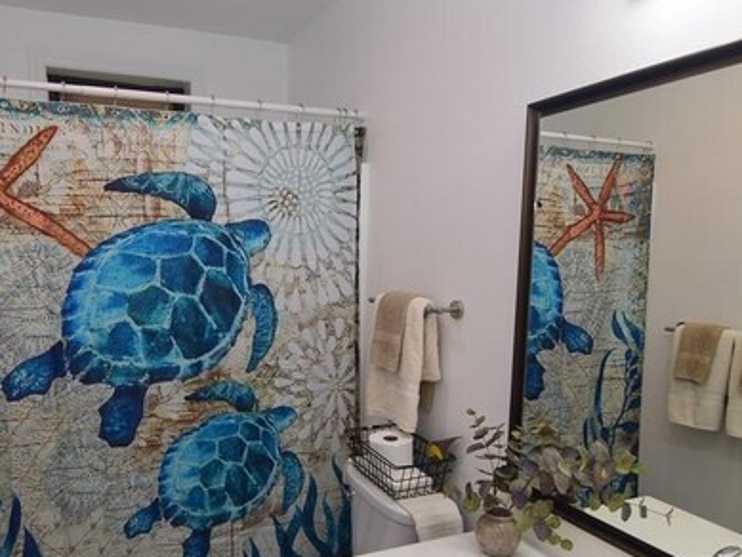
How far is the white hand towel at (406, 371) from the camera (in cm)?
167.8
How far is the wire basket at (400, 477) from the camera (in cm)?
165.7
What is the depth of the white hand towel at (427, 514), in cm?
153.5
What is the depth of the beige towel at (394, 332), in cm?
176.7
